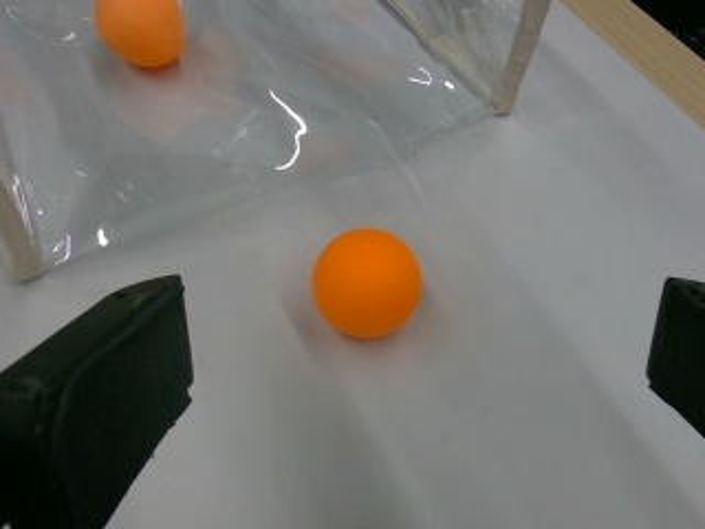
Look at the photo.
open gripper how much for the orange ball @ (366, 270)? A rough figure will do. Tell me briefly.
Approximately 38 mm.

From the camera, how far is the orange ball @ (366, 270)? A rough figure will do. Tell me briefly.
I'd estimate 162 mm.

